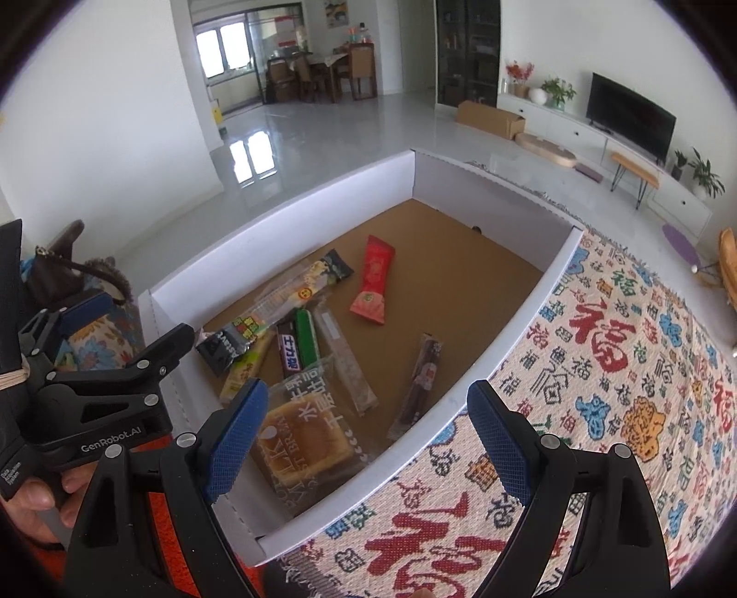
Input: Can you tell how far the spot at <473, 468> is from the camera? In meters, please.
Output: 0.225 m
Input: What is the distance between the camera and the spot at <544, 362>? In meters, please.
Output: 0.283 m
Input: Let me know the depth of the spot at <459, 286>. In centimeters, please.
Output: 35.1 cm
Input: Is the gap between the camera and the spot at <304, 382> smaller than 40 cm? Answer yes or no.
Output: yes
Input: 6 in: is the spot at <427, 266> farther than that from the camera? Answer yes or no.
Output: yes
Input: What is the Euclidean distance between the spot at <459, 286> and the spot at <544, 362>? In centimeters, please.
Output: 14.6 cm
